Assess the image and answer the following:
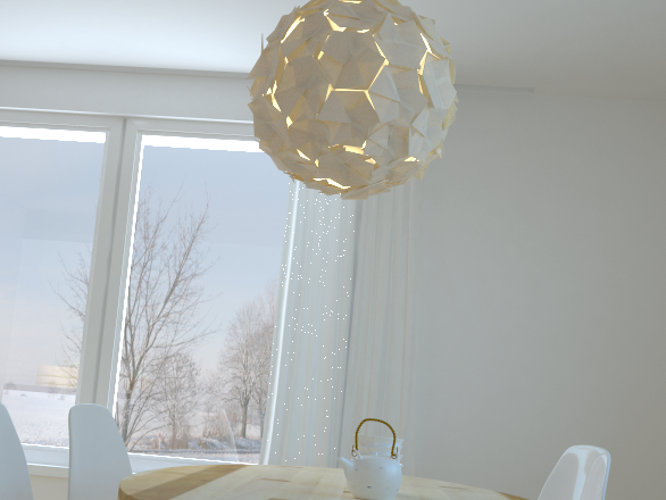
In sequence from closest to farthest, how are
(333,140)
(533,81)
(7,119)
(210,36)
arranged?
1. (333,140)
2. (210,36)
3. (533,81)
4. (7,119)

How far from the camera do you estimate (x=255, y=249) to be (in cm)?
544

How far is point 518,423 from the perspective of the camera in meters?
5.15

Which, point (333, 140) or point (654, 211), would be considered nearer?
point (333, 140)

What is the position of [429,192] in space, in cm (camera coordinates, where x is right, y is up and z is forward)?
(51, 30, 536)

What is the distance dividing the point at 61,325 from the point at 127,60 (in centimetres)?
147

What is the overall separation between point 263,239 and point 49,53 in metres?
1.51

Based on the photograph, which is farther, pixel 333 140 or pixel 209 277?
pixel 209 277

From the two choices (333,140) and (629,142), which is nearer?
(333,140)

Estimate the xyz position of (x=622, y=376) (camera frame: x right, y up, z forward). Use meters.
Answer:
(1.47, -0.64, 5.18)

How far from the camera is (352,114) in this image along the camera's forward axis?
2.80m

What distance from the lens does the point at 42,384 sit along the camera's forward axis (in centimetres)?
536

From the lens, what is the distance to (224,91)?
549 cm

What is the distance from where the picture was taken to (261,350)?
5.35m

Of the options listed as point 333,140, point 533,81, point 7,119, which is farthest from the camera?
point 7,119

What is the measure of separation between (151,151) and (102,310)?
0.92m

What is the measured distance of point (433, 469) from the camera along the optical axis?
16.8 ft

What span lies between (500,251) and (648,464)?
1.29 meters

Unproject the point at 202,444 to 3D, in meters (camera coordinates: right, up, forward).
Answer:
(-0.69, -1.03, 5.28)

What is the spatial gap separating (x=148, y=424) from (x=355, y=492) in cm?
287

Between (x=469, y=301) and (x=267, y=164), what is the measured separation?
132cm

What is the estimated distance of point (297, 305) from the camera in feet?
17.2

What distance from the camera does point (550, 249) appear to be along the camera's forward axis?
5.29 m
